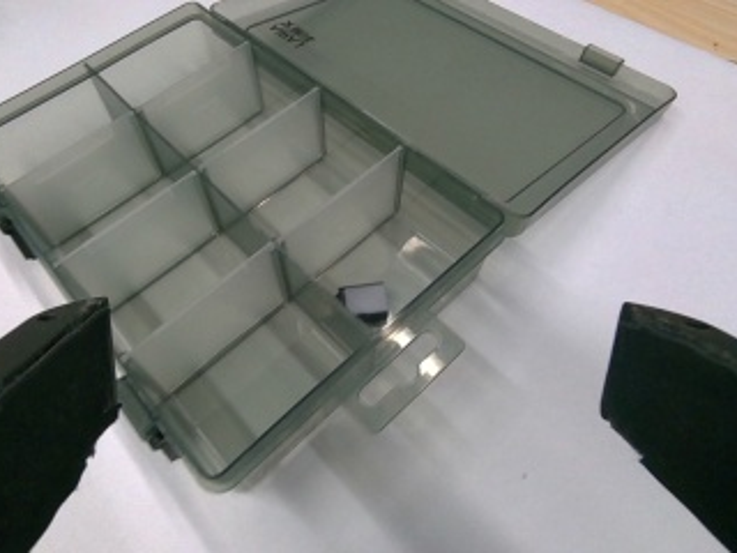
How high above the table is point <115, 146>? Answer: 0.032 m.
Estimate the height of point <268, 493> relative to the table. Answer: 0.000 m.
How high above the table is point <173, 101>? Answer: 0.037 m.
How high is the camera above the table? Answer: 0.185 m.
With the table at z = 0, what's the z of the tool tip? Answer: 0.085 m.
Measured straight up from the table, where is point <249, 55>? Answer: 0.036 m.
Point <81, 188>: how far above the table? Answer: 0.024 m.
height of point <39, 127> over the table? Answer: 0.030 m.
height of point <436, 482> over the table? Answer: 0.000 m.
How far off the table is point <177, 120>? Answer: 0.027 m.
